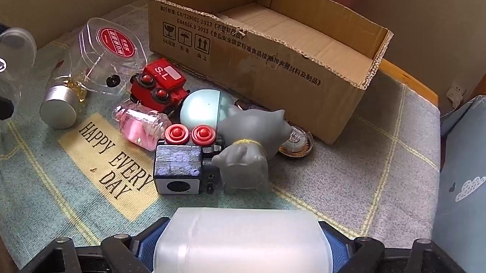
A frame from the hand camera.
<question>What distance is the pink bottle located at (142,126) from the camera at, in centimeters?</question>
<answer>~20.9 centimeters</answer>
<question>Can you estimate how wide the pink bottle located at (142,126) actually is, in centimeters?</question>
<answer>~3.2 centimeters</answer>
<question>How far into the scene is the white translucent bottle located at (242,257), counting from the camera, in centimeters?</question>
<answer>~9.8 centimeters</answer>
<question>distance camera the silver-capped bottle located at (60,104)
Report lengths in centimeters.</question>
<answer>~20.0 centimeters</answer>
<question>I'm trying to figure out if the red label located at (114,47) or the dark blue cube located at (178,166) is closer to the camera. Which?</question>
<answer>the dark blue cube</answer>
